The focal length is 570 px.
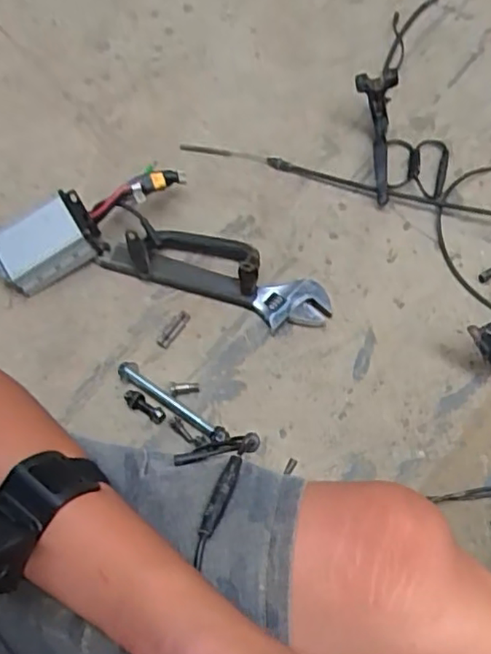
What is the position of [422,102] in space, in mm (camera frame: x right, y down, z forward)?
(242, -271, 836)

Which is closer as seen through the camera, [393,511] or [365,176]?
[393,511]

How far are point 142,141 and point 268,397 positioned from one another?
0.38 metres

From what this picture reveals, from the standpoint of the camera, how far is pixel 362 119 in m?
0.83

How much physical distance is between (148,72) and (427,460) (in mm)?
633

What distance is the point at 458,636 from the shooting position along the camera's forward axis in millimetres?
310

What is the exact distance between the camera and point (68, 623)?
0.33m

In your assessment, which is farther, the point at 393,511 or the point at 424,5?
the point at 424,5

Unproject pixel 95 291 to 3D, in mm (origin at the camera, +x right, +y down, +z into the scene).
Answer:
(-166, -22, 758)

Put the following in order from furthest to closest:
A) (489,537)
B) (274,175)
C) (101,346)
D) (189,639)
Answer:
(274,175)
(101,346)
(489,537)
(189,639)

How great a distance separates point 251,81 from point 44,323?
421mm

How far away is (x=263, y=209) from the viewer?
0.79 m

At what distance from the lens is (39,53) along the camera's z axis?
94.6 cm

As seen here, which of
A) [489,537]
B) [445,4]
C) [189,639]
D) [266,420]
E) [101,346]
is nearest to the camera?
[189,639]

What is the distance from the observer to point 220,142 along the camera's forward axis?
0.84 m

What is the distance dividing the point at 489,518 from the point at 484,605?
0.27m

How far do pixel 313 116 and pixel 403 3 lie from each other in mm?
225

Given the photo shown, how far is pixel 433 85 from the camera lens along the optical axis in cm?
84.7

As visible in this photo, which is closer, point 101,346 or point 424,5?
point 101,346

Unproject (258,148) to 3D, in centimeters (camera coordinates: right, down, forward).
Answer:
(2.9, -20.2, 83.1)

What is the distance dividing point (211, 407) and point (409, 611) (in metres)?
0.39

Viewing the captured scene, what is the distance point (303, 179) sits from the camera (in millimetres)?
808

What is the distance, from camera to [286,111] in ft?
2.81
